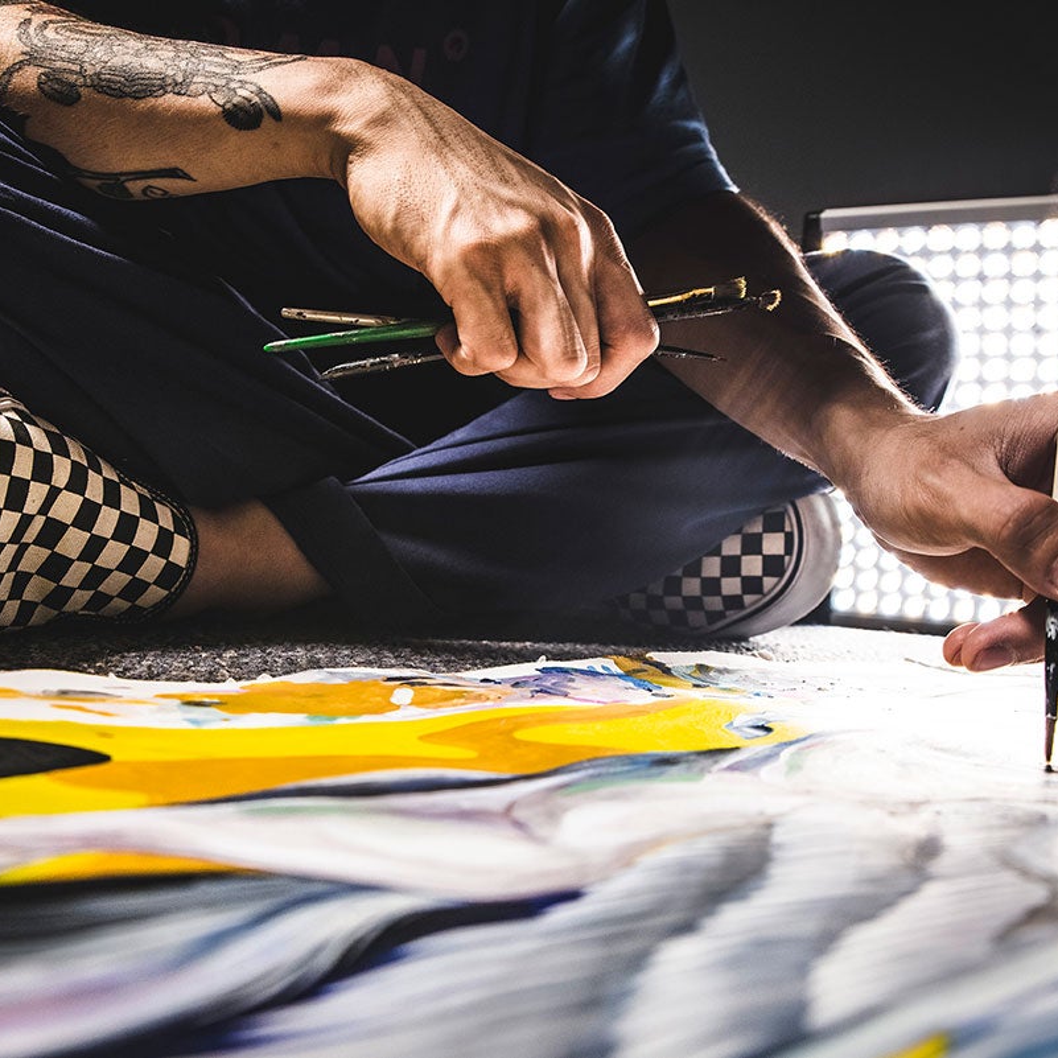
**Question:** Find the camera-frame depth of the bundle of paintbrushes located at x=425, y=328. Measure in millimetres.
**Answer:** 479

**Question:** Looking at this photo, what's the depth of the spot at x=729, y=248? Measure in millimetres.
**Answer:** 639

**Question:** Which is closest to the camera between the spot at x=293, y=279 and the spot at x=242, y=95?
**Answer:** spot at x=242, y=95

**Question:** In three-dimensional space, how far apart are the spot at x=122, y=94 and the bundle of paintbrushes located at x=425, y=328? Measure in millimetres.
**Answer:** 195

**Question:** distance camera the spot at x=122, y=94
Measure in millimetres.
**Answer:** 572

